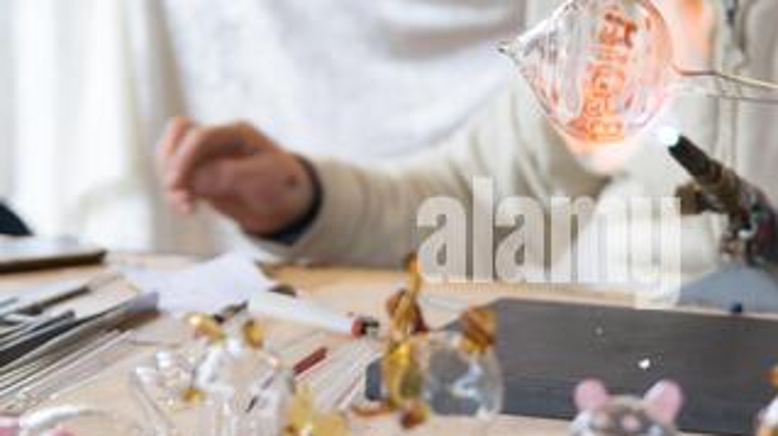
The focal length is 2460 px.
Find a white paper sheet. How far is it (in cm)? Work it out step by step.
Location: (203, 286)
Edge pixels: (135, 286), (271, 281)
Size in the image = sqrt((271 - 135)^2 + (286 - 281)^2) = 136 px
Physical size: about 6.7 cm
Depth = focal length * physical size / size in the image = 2460 * 6.7 / 136 = 121.2 cm
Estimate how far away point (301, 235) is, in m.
1.430
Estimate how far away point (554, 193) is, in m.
1.461
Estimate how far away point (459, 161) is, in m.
1.507
